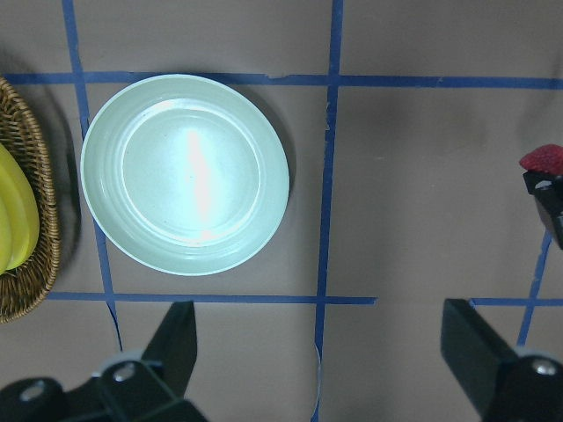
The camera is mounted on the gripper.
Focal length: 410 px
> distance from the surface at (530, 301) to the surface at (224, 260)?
approx. 34.5cm
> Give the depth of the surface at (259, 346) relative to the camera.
approx. 48.4cm
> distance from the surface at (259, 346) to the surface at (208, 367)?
approx. 7.1cm
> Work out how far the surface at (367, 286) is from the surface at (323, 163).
approx. 14.8cm
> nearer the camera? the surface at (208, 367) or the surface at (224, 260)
the surface at (224, 260)
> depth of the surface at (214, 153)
approx. 39.9cm
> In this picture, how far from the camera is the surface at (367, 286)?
approx. 45.6cm
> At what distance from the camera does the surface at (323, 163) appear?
approx. 40.9cm
